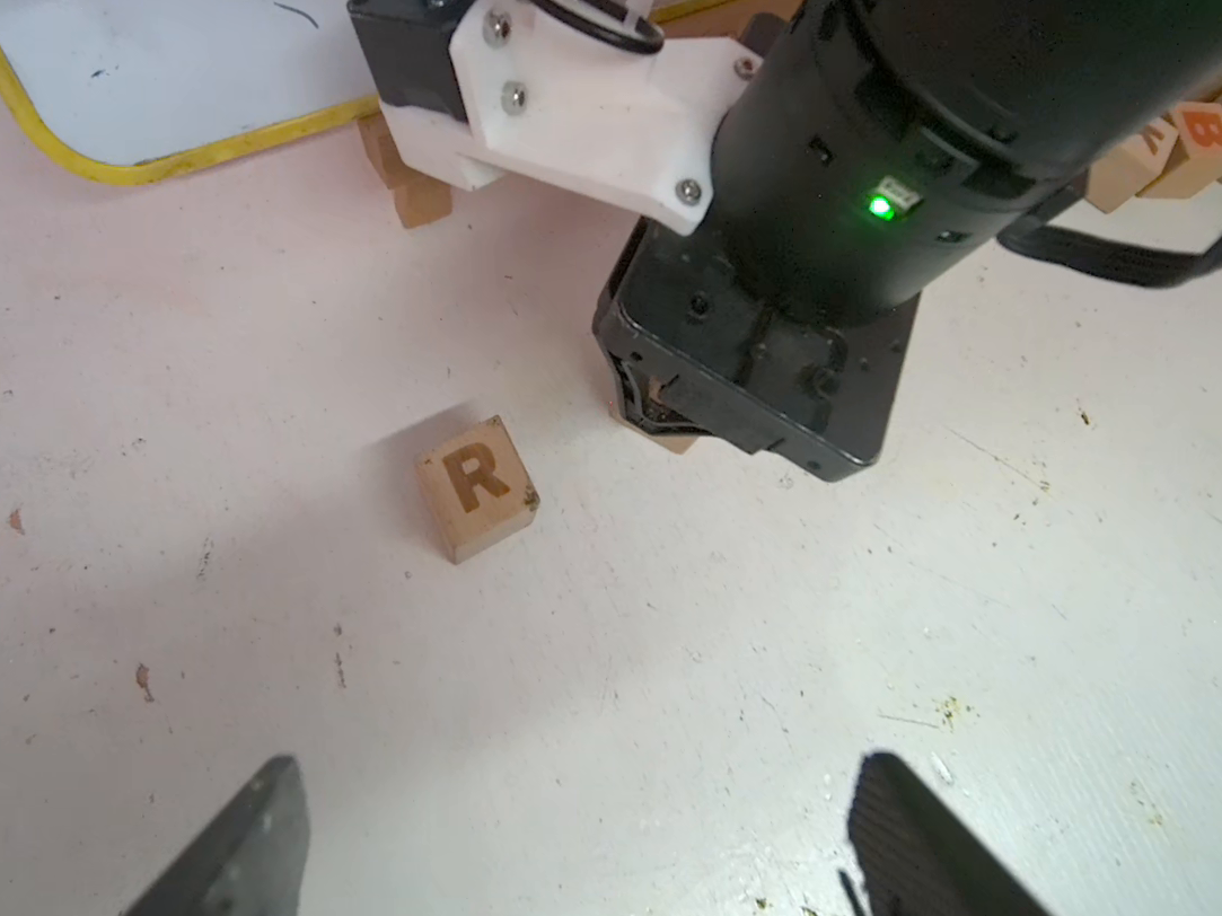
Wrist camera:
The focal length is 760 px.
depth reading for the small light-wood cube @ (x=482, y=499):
22.8 centimetres
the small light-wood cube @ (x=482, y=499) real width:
3.0 centimetres
